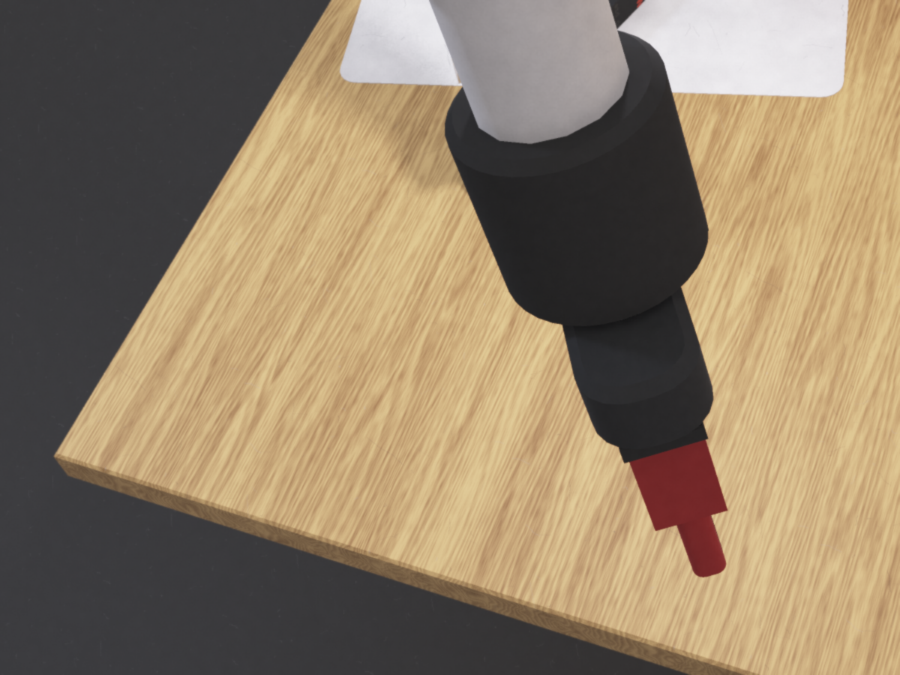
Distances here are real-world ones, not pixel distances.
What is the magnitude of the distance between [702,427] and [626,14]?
73.5cm

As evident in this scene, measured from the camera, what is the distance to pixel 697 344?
378 mm

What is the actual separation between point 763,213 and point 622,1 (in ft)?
0.679

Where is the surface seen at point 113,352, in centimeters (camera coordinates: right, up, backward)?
(-44.6, -1.9, -193.5)

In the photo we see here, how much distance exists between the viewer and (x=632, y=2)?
1071mm

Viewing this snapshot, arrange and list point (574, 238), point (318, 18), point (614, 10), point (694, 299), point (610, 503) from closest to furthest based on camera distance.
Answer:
point (574, 238) → point (610, 503) → point (694, 299) → point (614, 10) → point (318, 18)

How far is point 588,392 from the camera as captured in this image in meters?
0.378

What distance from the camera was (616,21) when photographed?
106.6cm

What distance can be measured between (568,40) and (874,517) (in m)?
0.559

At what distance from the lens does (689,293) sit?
0.931m

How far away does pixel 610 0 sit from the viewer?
105.4cm

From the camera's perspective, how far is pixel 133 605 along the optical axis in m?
1.716

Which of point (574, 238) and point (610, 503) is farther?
point (610, 503)

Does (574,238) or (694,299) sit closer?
(574,238)

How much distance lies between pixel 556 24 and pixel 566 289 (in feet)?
0.245

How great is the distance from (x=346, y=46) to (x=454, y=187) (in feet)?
0.568

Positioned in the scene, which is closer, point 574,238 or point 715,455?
point 574,238

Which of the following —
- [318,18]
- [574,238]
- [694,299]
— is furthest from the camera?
[318,18]

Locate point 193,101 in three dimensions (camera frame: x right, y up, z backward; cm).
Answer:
(-38.3, 35.3, -218.1)

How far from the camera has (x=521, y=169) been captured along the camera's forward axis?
0.352 meters

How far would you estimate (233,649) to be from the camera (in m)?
1.665

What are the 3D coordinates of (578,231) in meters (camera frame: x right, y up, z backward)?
(0.032, 0.026, -0.363)

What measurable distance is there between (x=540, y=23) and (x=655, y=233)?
0.067 meters
